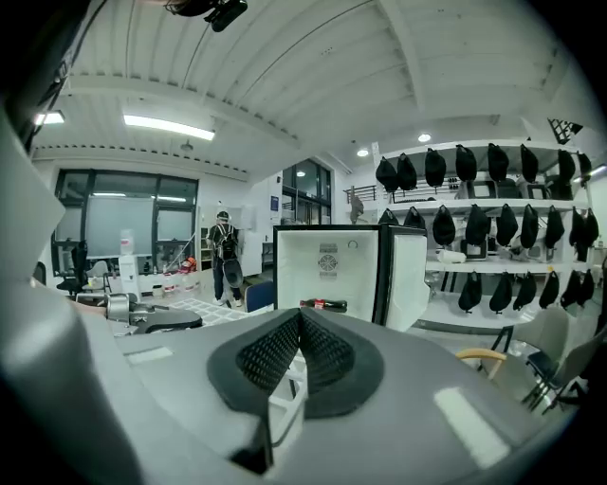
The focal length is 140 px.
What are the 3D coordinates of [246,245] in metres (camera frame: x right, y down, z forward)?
(-1.445, 0.179, 3.561)

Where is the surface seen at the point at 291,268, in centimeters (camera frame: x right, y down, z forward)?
(-5.6, 16.1, 76.4)

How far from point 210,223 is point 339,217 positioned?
15.369 ft

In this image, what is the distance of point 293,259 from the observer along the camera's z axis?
79.6 centimetres

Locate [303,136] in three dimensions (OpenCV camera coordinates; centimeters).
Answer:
(2.1, -195.2, 239.5)

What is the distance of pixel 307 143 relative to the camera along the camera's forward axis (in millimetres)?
2505

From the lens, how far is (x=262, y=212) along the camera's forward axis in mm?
4307

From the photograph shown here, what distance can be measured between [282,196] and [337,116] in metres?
3.374

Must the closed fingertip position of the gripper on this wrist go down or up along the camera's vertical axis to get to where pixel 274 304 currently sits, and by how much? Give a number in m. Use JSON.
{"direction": "down", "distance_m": 0.256}

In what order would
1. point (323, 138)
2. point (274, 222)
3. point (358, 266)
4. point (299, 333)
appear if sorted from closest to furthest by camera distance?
1. point (299, 333)
2. point (358, 266)
3. point (323, 138)
4. point (274, 222)

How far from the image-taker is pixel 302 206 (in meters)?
5.551

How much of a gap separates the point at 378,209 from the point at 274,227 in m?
0.958

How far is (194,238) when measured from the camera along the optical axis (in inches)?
123.39

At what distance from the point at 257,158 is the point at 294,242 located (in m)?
3.202

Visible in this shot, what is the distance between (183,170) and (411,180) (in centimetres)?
439.6

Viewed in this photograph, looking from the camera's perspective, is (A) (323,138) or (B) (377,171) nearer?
(B) (377,171)

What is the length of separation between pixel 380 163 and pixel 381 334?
1.369 metres

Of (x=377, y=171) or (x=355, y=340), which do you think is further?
(x=377, y=171)

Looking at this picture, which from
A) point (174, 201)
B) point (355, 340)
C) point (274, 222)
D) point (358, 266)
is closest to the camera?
point (355, 340)

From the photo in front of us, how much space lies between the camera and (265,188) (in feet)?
14.427

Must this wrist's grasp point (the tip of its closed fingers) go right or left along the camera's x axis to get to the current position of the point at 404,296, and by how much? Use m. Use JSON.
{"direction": "right", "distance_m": 0.457}

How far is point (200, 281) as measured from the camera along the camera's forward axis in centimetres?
275.1

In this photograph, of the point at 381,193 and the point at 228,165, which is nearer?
the point at 381,193

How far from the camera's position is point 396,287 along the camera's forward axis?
498 millimetres

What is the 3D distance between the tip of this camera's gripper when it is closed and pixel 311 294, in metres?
0.763

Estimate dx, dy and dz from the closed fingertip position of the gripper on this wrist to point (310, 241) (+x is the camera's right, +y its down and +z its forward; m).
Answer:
(0.057, -0.041, 0.718)

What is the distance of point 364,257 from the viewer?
73.8cm
